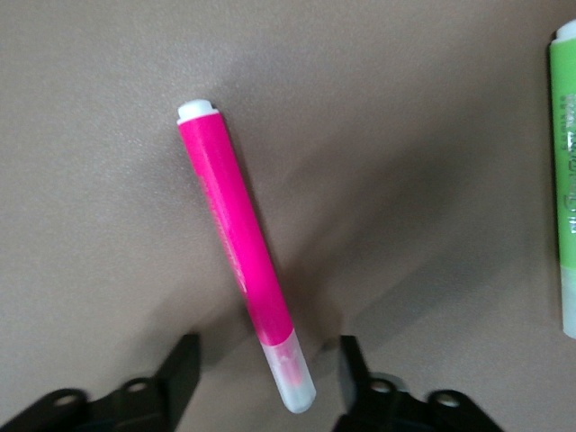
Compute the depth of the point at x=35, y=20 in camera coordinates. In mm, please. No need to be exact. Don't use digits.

one hundred eighteen millimetres

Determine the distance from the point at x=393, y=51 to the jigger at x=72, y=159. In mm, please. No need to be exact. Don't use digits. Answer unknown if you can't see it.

unknown

